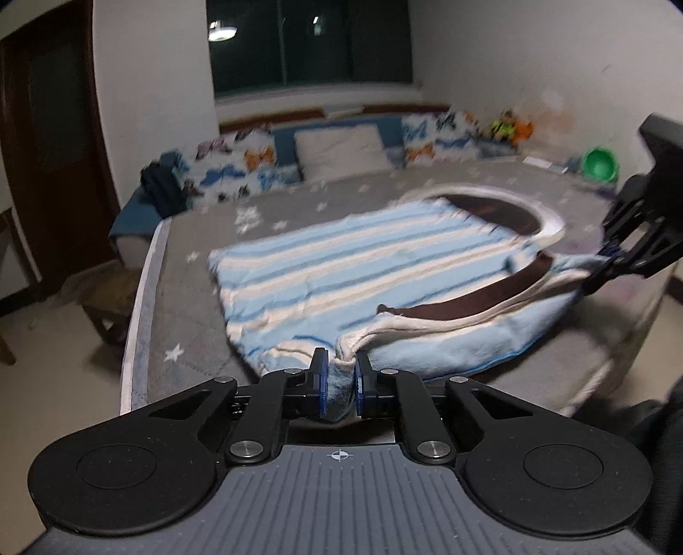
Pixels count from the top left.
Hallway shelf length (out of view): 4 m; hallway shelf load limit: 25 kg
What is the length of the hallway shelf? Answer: 4 m
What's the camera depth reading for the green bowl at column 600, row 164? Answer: 1445 mm
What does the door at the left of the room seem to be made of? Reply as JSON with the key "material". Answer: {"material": "wood"}
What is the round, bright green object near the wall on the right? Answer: A green bowl or basin
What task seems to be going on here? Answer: Robot grippers seem to be folding or spreading out a striped garment on a table.
